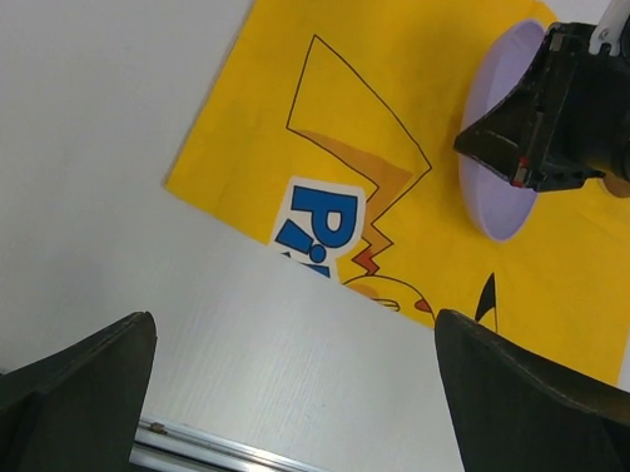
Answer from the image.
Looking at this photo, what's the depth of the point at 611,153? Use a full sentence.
From the viewpoint of this photo, the point at 611,153 is 0.287 metres away.

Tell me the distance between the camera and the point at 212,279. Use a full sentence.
In this image, the depth of the point at 212,279 is roughly 0.400 metres.

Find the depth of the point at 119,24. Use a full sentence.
Measured from the camera, the point at 119,24 is 0.391 metres away.

